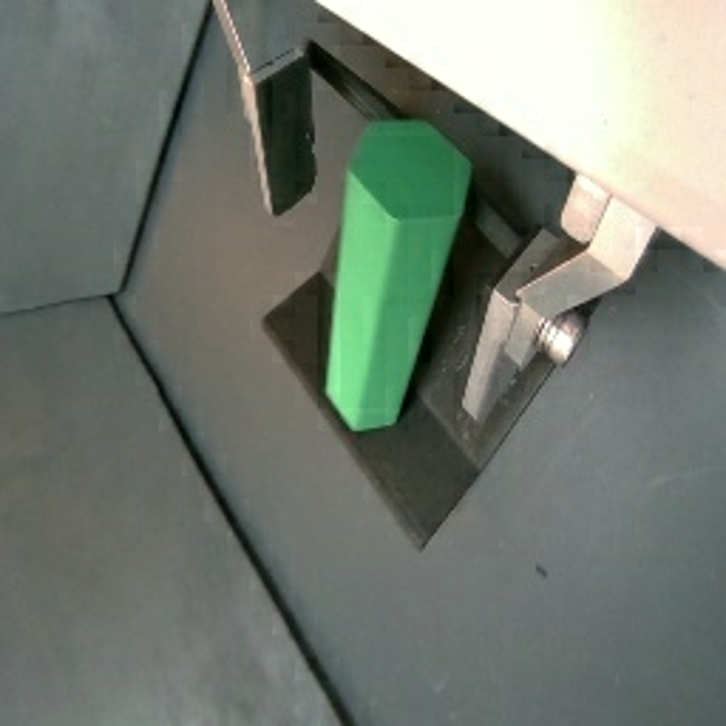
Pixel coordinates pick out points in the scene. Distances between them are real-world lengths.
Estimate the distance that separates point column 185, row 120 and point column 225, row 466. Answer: 18.6 cm.
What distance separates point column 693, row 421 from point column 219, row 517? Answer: 27.0 cm.
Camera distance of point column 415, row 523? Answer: 19.7 cm.
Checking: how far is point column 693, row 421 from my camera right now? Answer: 16.9 cm.
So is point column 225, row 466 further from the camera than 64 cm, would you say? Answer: No.
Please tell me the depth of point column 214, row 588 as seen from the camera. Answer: 28.9 cm.
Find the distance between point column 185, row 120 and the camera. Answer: 31.0 cm.
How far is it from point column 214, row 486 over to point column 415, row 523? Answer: 18.1 cm.
